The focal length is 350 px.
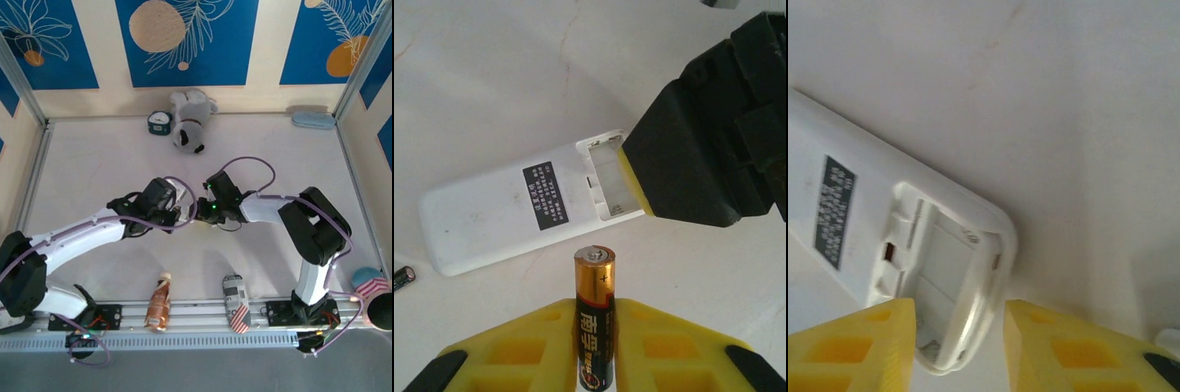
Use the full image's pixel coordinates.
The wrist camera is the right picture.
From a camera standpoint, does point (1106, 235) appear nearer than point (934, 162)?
Yes

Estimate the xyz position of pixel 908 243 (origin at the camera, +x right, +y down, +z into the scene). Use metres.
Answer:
(-0.022, 0.014, 0.099)

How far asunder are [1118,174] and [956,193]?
0.040m

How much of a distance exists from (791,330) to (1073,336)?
176 mm

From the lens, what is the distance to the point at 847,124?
0.118m

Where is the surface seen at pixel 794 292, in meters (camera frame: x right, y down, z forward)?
(-0.101, 0.051, 0.176)

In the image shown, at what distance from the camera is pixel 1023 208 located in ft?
0.307

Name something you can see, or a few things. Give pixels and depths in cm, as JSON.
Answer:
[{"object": "remote control", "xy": [843, 200], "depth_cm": 10.8}]

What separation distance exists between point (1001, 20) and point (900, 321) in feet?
0.255

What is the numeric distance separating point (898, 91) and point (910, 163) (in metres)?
0.028

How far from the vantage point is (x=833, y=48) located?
128 mm

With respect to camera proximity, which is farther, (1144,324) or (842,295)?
(842,295)

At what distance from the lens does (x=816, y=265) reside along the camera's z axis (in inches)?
6.25

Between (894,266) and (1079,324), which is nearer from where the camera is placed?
(1079,324)

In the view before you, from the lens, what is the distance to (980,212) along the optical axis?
0.291 feet

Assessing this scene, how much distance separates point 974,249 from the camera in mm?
89

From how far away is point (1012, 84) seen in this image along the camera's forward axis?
3.54 inches

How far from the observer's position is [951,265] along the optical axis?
0.316 ft
